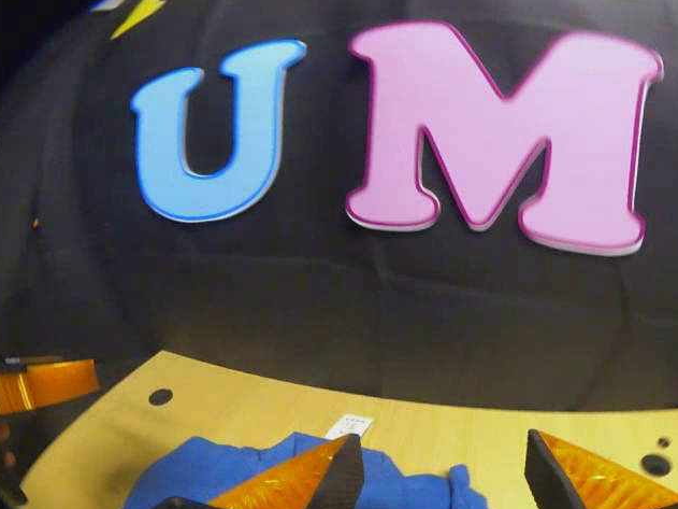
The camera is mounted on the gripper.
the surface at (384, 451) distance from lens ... 39.8 centimeters
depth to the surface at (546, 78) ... 27.6 centimeters
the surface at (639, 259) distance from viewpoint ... 28.4 centimeters
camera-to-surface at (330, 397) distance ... 53.4 centimeters
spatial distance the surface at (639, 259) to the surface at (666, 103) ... 22.9 centimeters
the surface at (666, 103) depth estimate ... 22.0 centimeters
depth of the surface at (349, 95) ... 37.4 centimeters
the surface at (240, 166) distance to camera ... 45.0 centimeters
